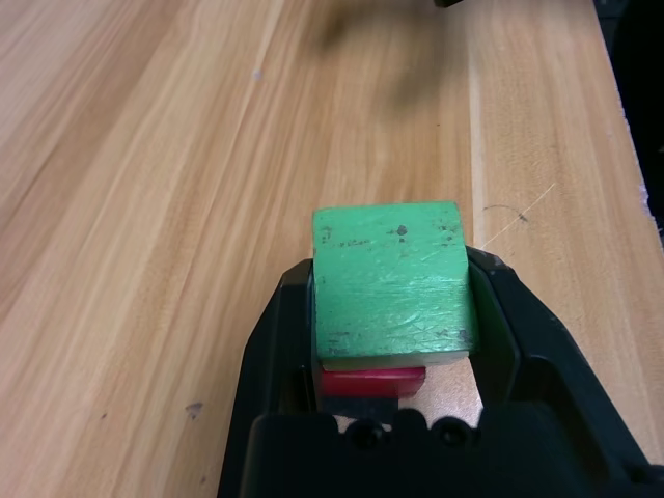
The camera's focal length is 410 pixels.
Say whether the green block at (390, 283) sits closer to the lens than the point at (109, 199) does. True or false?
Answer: true
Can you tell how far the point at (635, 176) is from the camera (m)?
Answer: 0.227
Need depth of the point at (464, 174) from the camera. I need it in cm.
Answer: 23.2
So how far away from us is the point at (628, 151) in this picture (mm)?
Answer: 236
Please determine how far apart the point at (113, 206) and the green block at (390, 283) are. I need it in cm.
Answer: 18.3
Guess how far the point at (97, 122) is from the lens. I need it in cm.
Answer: 26.2
